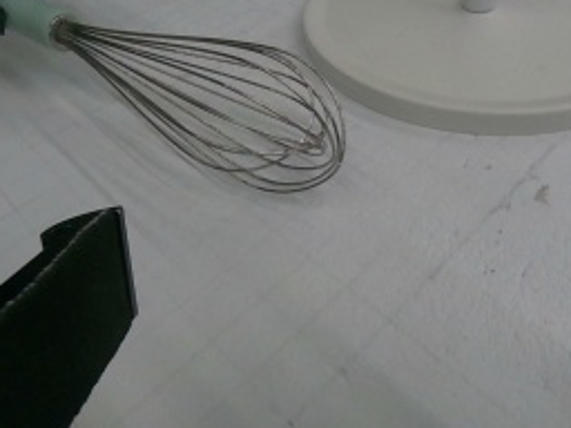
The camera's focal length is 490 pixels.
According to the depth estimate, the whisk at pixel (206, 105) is 260 mm from the camera.
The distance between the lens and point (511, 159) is 208 mm.
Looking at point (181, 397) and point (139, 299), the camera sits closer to point (181, 397).
